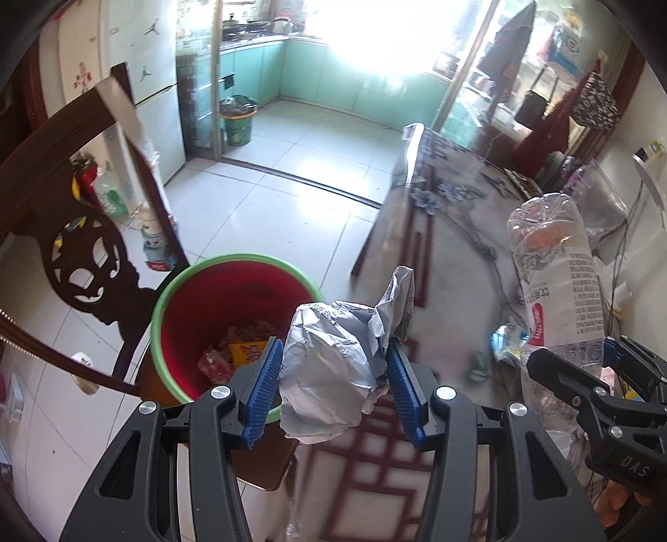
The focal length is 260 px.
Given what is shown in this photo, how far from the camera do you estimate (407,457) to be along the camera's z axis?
0.194 meters

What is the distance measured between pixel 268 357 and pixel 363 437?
0.159 metres

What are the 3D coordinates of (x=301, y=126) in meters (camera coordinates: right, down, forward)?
(-0.280, -1.326, 1.912)

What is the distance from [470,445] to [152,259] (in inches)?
25.17

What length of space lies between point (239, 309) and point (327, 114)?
7.945 ft

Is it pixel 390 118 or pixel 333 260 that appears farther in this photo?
pixel 390 118

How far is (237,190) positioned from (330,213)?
0.570 m

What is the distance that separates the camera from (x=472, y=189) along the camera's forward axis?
0.473 m

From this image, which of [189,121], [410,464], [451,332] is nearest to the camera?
[410,464]

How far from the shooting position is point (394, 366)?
9.7 centimetres

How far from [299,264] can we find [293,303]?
0.794 meters

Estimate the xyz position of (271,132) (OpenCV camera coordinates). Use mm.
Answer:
(-508, -1196, 1781)

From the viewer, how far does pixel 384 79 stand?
1841 mm

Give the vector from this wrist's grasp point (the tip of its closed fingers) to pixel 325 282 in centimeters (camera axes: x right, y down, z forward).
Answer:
(-3.9, -2.7, 102.0)

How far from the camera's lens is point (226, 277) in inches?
14.90

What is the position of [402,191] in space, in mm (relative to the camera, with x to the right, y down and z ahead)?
(116, -152, 409)

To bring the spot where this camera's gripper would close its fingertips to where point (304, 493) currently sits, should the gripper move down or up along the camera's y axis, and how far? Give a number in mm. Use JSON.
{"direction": "down", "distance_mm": 155}

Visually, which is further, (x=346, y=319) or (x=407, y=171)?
(x=407, y=171)

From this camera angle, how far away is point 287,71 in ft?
6.429

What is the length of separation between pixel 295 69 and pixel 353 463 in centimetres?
292.6

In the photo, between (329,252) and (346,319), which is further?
(329,252)

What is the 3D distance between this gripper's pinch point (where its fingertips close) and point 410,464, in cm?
16.9

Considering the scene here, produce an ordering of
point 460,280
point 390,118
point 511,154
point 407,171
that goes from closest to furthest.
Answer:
point 460,280, point 407,171, point 511,154, point 390,118

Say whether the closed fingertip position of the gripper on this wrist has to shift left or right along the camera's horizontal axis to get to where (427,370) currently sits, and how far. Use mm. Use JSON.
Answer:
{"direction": "right", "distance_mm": 36}

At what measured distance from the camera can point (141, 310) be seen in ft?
1.387

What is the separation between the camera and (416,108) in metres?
1.996

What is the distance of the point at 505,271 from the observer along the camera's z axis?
0.359m
